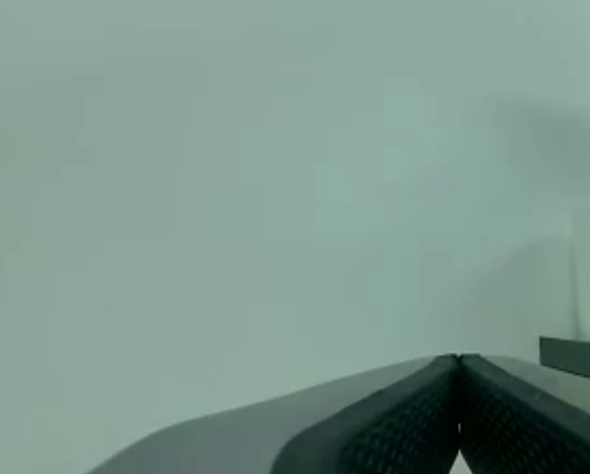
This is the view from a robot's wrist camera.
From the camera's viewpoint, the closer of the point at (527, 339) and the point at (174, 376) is the point at (527, 339).
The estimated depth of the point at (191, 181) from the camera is 25.1 centimeters.
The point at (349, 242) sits 22.4 centimeters from the camera.
